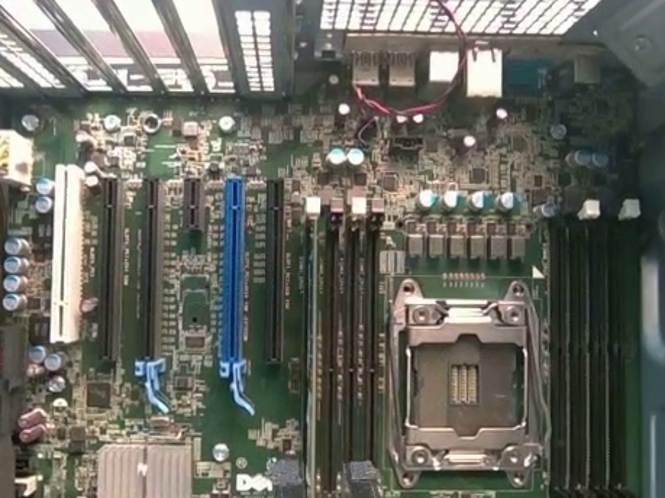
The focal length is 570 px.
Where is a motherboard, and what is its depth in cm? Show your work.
Position in the image: (318, 283)
Edge pixels: (31, 343), (635, 331)
Span in the image = √((635 - 31)² + (343 - 331)²) = 604 px
True span ≈ 30.7 cm
Depth = focal length · true span / span in the image = 570 · 30.7 / 604 = 29.0 cm
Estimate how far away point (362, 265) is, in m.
0.289
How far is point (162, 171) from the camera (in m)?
0.292
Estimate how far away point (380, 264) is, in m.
0.291
